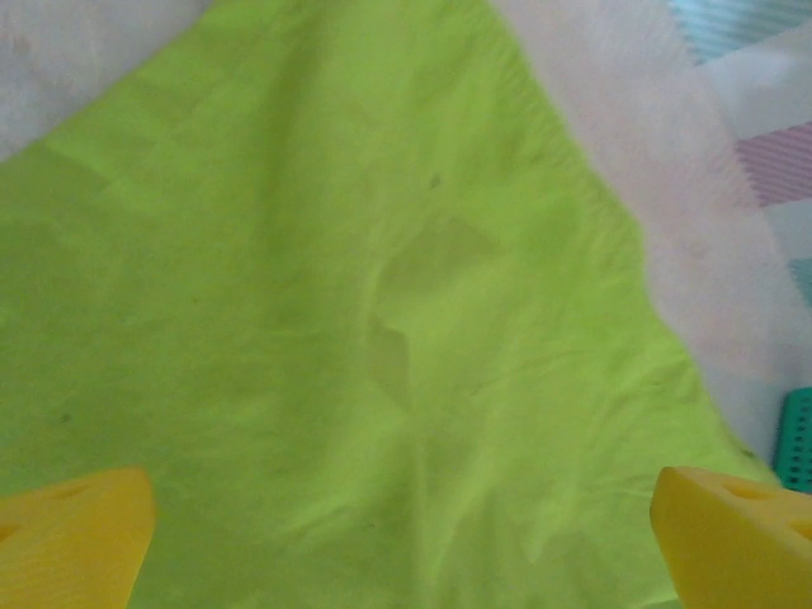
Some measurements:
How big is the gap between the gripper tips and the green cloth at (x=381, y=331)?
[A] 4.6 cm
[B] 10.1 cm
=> B
